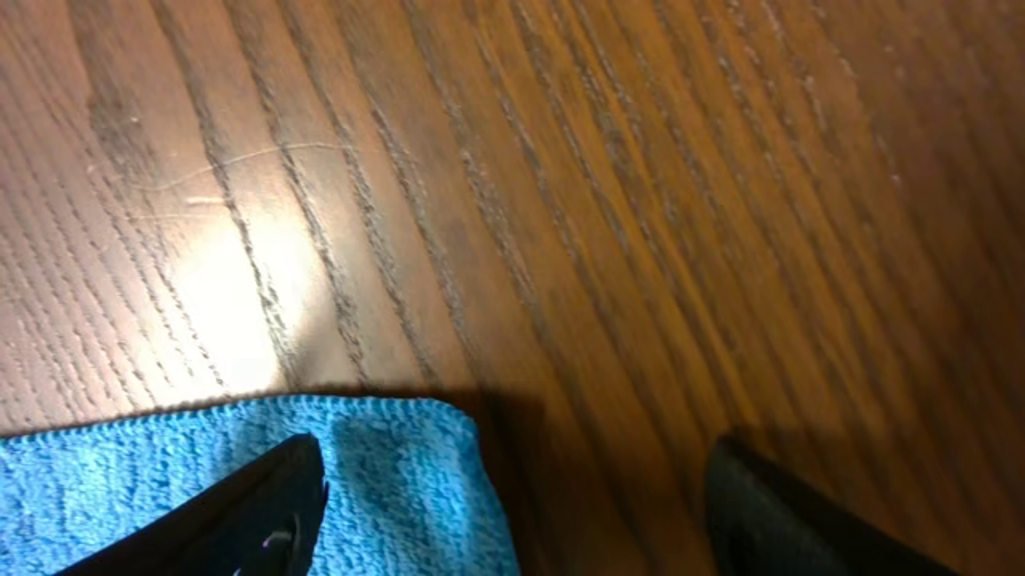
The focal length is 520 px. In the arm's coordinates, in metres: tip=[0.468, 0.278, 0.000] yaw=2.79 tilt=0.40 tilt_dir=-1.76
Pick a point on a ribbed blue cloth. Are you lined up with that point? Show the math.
Ribbed blue cloth: pixel (93, 479)
Spot straight below the gripper: (509, 461)
Offset right in the image ≈ -0.088 m
Offset up in the image ≈ -0.008 m
Image right, in the arm's axes = (cos(yaw), sin(yaw)) = (cos(2.79), sin(2.79)) = (-0.939, 0.344)
Image up, in the arm's axes = (-sin(yaw), cos(yaw)) = (-0.344, -0.939)
Move = offset right * image right + offset up * image up = -0.088 * (-0.939, 0.344) + (-0.008) * (-0.344, -0.939) = (0.085, -0.023) m
New position = tip + move = (0.468, 0.278) + (0.085, -0.023) = (0.553, 0.255) m
Length of the move = sqrt(0.085^2 + (-0.023)^2) = 0.088 m
Lined up (within 0.02 m)? 0.088 >= 0.02, so no
